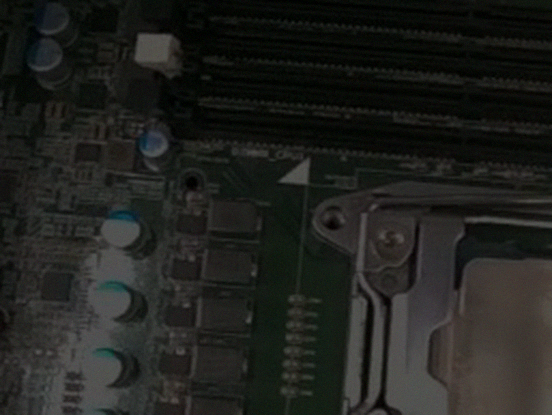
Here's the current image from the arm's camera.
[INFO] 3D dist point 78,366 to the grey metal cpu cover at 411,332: 2.8 inches.
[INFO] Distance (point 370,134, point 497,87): 1.2 inches.
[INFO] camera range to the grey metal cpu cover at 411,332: 6.9 inches.
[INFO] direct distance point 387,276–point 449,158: 1.2 inches.
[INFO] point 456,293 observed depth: 6.9 inches.
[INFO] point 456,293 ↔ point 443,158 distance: 1.2 inches.
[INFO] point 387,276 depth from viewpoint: 7.1 inches.
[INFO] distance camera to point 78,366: 7.2 inches.
